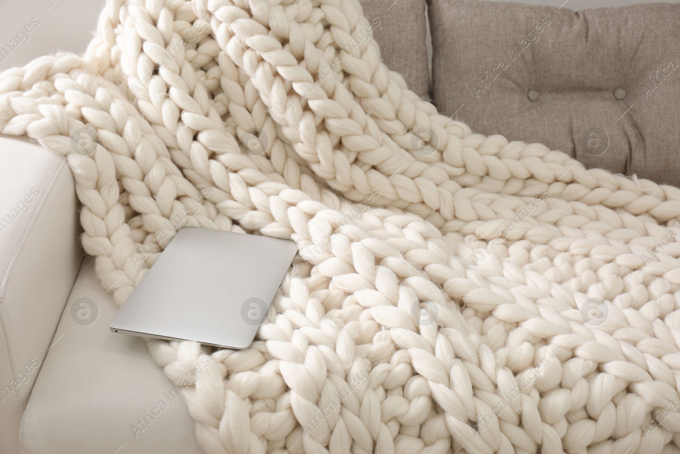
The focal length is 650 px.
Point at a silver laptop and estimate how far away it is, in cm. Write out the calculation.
Pixel: (208, 289)
Opposite edges: (110, 325), (296, 252)
Apparent size = √((296 - 110)² + (325 - 252)²) = 200 px
True size ≈ 34.0 cm
Distance from the camera = focal length × true size / apparent size = 650 × 34.0 / 200 = 110.5 cm
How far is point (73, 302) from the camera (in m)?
1.11
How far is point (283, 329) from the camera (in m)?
1.04
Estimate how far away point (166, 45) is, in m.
1.25
